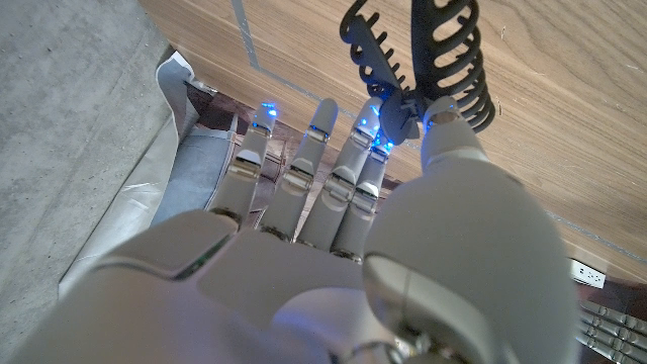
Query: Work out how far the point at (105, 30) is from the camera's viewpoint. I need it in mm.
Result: 389 mm.
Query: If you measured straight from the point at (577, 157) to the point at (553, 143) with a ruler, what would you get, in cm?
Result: 4.3 cm.
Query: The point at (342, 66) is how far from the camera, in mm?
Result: 339 mm.
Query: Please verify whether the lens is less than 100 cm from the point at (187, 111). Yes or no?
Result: Yes.
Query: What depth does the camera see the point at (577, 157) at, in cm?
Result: 31.1 cm.
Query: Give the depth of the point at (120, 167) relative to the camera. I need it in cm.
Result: 54.3 cm.
